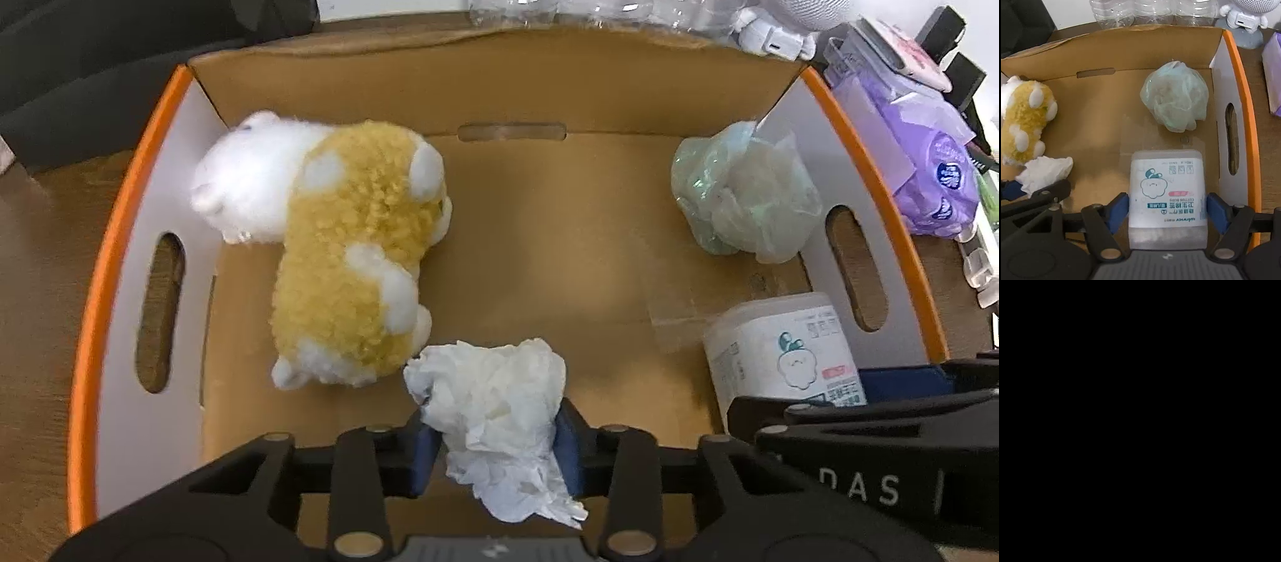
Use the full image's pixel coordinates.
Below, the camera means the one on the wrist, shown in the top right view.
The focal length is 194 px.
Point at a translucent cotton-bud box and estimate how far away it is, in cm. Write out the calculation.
Position in the image: (1166, 192)
Edge pixels: (1129, 200), (1205, 199)
Span in pixels = √((1205 - 1129)² + (200 - 199)²) = 76 px
Actual span ≈ 5.3 cm
Depth = focal length · actual span / span in pixels = 194 · 5.3 / 76 = 13.5 cm
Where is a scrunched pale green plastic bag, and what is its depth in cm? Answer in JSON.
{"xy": [1174, 102], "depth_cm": 15.8}
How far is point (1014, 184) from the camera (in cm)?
14.0
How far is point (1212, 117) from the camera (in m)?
0.210
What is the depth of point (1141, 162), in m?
0.144
